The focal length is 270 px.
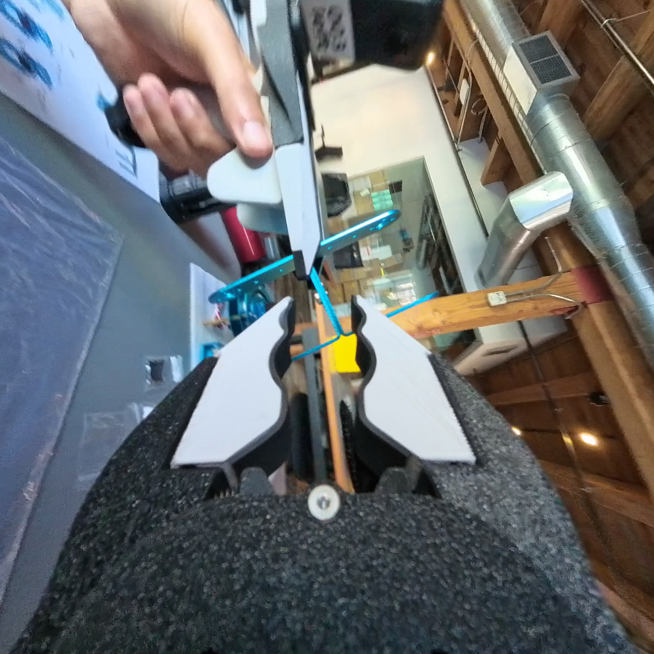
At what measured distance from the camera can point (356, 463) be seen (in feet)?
4.352

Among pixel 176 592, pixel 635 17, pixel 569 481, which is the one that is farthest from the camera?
pixel 569 481

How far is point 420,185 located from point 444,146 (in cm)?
78.4

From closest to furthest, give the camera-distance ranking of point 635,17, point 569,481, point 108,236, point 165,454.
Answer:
point 165,454
point 108,236
point 635,17
point 569,481

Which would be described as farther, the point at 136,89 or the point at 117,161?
the point at 117,161

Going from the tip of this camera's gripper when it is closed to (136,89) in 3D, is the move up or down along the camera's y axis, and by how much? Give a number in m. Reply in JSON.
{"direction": "up", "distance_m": 0.127}

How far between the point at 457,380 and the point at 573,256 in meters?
3.321

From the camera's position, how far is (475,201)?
4412mm

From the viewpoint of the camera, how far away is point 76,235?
256 mm

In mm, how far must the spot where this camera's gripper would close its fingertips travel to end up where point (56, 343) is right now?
234

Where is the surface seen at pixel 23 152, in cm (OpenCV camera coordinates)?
(-25.0, -14.4, 22.6)

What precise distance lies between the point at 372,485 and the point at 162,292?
128.4 centimetres

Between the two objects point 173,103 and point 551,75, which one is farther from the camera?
point 551,75

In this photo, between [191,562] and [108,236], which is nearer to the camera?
[191,562]

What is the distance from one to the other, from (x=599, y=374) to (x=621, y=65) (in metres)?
2.387

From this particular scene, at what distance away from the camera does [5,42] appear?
0.744 ft

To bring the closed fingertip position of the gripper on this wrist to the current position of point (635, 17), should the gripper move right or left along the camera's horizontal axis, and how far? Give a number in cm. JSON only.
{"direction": "right", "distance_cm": 246.8}

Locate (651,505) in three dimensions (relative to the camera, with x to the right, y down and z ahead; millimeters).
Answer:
(3022, 1669, 2559)

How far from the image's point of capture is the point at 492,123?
4.438m

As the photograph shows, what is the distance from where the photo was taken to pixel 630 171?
2458mm

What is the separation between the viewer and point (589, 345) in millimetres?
2420

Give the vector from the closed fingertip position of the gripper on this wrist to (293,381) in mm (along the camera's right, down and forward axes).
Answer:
(-373, 627, 2935)

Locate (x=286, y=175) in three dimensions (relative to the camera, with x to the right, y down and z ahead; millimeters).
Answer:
(-21, -78, 141)

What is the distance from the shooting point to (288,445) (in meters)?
0.077

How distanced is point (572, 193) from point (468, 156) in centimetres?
311.4

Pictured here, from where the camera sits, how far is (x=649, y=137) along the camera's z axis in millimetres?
2264

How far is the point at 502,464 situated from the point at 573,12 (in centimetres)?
465.5
